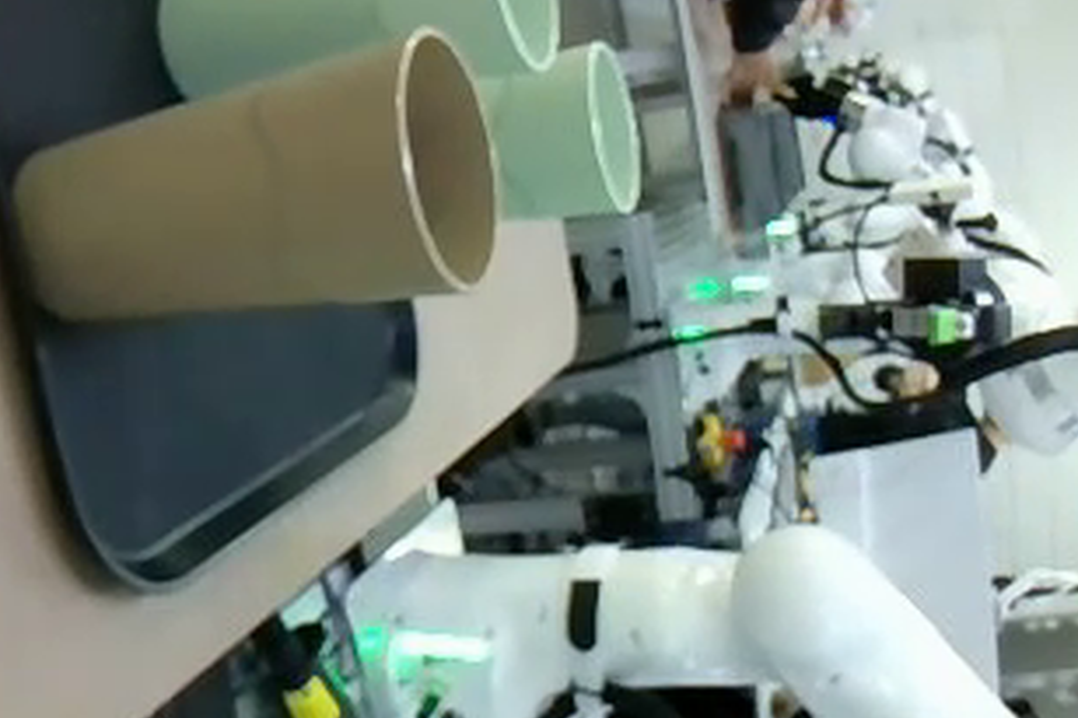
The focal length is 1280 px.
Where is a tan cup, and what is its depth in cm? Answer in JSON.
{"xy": [337, 180], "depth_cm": 37.3}
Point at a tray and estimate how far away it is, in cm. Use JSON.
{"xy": [190, 425], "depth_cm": 53.5}
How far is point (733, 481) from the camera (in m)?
2.486
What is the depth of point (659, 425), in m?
2.343
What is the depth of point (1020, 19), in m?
4.350
